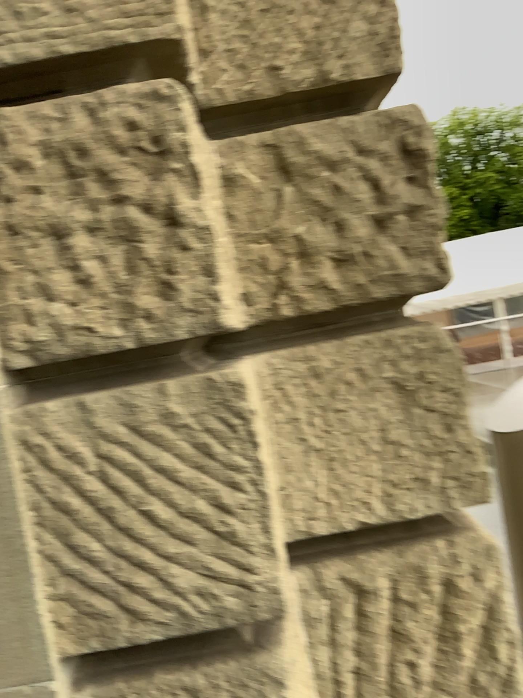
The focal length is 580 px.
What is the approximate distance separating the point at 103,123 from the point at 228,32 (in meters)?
0.52

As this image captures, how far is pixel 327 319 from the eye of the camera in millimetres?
1442

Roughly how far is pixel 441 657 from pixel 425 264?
0.92 m

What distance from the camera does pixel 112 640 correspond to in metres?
1.02

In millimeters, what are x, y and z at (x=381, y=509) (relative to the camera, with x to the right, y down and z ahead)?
(279, 382, 1370)

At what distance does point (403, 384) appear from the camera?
137cm

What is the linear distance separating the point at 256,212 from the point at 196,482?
0.65 metres

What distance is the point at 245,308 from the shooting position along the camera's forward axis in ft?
4.10

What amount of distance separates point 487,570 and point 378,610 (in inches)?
10.7

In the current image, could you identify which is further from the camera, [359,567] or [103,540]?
[359,567]

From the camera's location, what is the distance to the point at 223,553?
3.31 ft

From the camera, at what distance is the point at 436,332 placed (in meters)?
1.38

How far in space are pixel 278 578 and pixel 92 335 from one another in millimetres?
529

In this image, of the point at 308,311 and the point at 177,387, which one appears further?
the point at 308,311

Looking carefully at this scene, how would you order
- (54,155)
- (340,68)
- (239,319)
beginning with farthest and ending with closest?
(340,68) > (239,319) > (54,155)

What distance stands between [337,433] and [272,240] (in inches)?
18.8

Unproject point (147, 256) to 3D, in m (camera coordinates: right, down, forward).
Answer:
(-0.20, -0.15, 0.99)

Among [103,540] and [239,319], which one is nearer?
[103,540]

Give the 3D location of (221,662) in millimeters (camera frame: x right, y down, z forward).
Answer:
(-74, 559, 1034)

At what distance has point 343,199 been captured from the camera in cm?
134

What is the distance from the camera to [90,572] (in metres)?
1.01

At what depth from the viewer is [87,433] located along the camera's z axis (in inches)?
39.5

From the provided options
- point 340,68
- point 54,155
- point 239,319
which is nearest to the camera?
point 54,155
